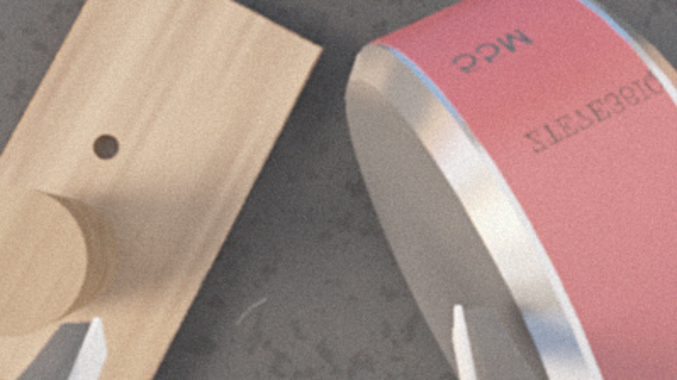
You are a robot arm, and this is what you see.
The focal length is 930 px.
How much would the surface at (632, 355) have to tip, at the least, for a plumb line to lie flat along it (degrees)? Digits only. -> 76
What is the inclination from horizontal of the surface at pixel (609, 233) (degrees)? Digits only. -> 8
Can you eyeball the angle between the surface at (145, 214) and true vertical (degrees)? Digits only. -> 90
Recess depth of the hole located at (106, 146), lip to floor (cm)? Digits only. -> 0.7
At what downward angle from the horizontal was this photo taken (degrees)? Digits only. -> 83
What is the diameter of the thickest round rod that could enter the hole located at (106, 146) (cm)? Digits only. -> 0.5
